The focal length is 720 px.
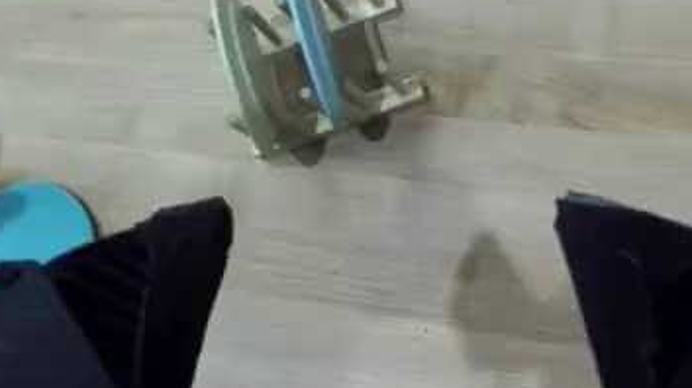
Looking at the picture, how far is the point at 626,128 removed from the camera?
0.447 metres

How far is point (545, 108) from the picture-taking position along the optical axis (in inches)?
18.26

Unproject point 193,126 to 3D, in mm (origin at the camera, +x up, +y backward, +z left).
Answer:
(51, -537, 112)

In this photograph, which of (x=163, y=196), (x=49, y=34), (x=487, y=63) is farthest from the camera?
(x=49, y=34)

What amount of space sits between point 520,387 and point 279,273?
0.177 meters

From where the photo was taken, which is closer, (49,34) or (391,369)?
(391,369)

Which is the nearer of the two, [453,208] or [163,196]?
[453,208]

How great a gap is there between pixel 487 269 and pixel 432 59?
148 millimetres

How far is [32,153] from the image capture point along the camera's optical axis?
0.574 metres

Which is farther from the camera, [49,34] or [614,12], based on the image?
[49,34]

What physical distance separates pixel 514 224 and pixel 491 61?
0.112m

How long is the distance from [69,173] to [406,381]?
30.0 cm

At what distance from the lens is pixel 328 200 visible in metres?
0.498

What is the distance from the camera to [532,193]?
45.9 centimetres

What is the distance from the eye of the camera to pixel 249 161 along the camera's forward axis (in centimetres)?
52.0

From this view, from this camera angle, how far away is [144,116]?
1.803 feet

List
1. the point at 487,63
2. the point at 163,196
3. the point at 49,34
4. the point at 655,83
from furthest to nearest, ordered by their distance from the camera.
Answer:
the point at 49,34 > the point at 163,196 > the point at 487,63 > the point at 655,83

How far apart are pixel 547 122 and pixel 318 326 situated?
0.671ft

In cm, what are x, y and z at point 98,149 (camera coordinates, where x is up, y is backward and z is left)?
(3.4, -55.7, 18.7)

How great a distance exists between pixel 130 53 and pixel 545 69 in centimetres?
31.4

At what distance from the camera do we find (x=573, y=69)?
1.514ft

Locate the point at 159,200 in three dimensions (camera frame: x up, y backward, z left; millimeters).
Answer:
(-5, -535, 136)

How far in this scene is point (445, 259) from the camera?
470mm
